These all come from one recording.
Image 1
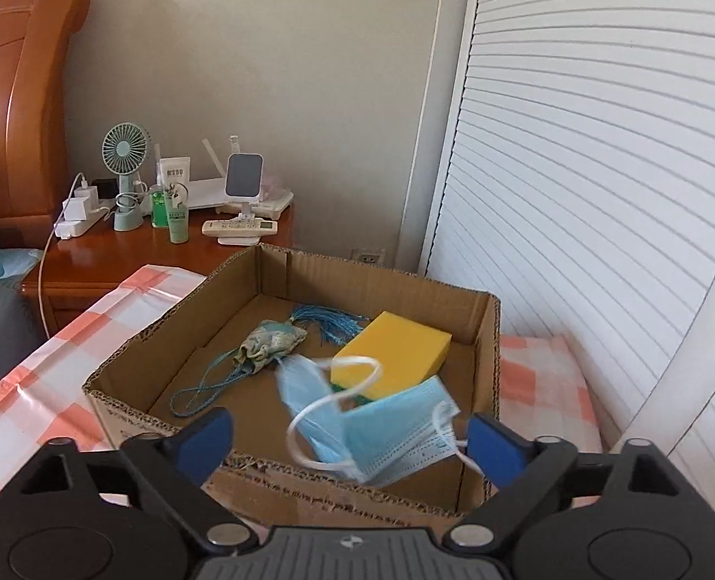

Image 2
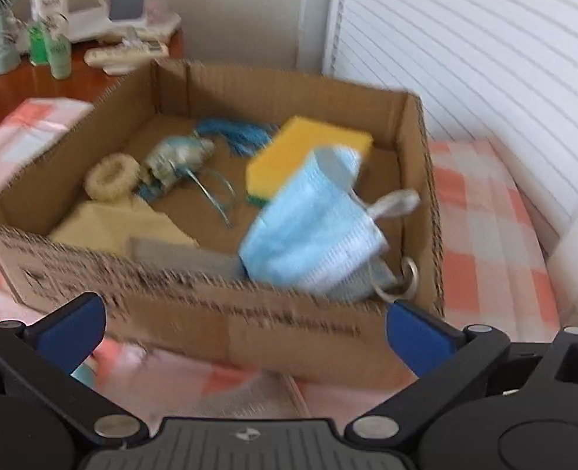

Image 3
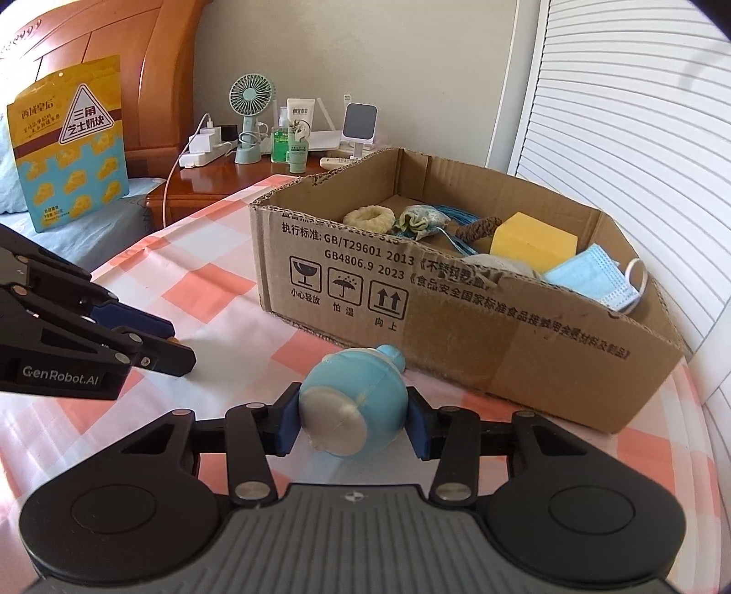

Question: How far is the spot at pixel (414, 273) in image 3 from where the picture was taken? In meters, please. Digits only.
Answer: 0.155

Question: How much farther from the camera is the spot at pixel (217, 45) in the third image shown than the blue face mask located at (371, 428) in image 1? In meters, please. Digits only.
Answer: 0.415

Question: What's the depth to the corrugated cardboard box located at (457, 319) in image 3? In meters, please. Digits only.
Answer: 0.158

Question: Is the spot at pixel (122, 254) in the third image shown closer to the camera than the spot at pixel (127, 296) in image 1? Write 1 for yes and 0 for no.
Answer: 1

